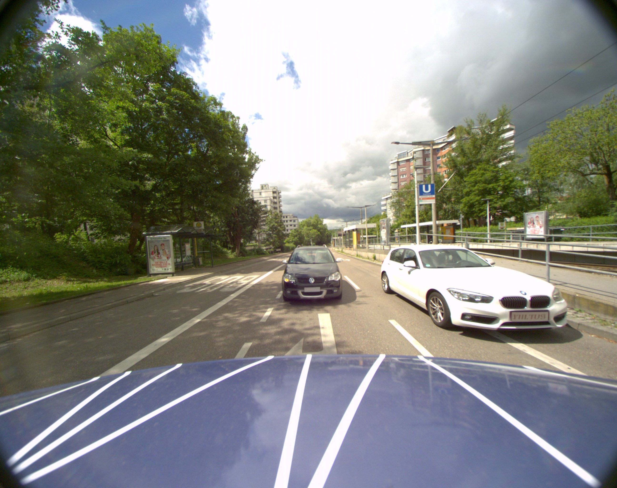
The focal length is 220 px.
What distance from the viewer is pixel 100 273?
41.5 ft

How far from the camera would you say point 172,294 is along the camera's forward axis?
26.7 ft

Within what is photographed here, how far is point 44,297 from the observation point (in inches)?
302

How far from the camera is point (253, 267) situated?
1698cm

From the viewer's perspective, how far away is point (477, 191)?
40.0 meters

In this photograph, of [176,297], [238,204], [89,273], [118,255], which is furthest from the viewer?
[238,204]

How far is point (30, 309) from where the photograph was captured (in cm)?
597

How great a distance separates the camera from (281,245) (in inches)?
2016

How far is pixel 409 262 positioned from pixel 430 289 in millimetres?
1765

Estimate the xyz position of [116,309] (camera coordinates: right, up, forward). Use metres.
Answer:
(-5.46, -1.78, 6.12)

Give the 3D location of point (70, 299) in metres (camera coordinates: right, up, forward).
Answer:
(-7.69, -1.71, 6.97)

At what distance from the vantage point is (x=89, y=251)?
12757 mm

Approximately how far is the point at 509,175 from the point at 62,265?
184ft

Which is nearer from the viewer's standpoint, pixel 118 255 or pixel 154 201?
pixel 154 201

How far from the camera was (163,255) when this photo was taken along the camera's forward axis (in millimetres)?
11411

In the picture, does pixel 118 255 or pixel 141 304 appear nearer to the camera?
pixel 141 304

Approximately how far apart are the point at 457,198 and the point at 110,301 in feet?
217

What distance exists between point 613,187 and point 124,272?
145ft

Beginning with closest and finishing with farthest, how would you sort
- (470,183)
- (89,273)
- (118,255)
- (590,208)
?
(89,273)
(118,255)
(590,208)
(470,183)

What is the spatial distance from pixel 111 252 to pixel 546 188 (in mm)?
67684

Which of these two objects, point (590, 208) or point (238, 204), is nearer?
point (238, 204)

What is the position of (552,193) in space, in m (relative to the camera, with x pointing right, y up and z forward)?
(46.73, 10.21, 41.72)

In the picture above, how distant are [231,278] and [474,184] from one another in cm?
4805
